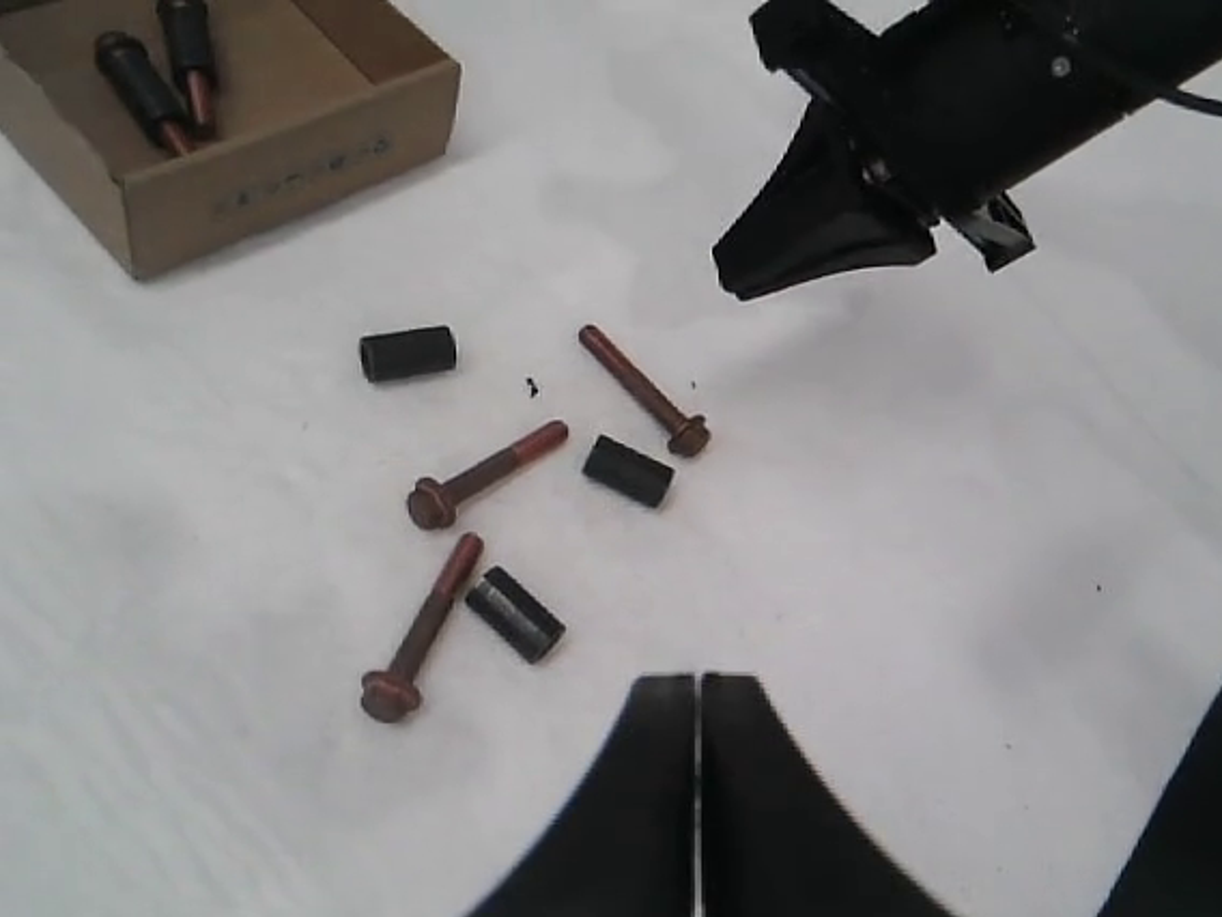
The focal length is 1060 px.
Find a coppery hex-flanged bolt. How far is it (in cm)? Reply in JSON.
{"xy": [691, 435], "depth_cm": 42.9}
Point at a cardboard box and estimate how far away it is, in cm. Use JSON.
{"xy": [343, 138], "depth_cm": 41.8}
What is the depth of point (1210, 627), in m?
0.49
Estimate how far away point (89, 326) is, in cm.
38.2
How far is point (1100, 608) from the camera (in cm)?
47.2
